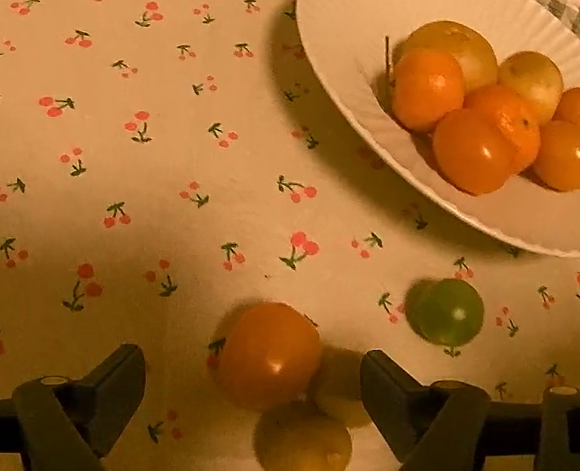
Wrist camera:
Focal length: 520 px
Which one is less deep in the scene, the spot at (x=36, y=165) or the spot at (x=502, y=423)?
A. the spot at (x=502, y=423)
B. the spot at (x=36, y=165)
Answer:
A
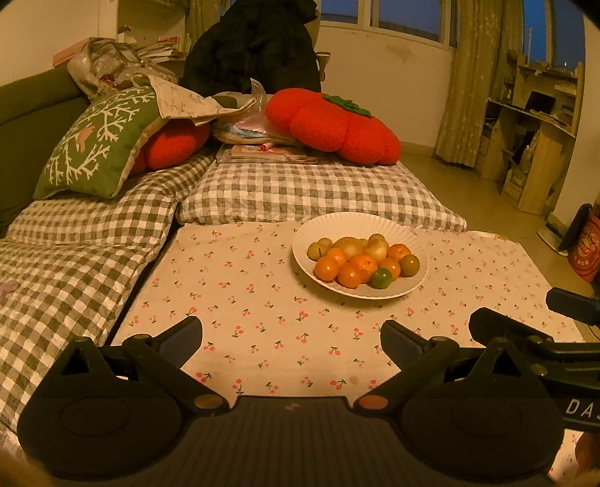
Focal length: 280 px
Which one is less deep in the scene, the spot at (x=145, y=320) or the spot at (x=310, y=78)?
A. the spot at (x=145, y=320)
B. the spot at (x=310, y=78)
Answer:
A
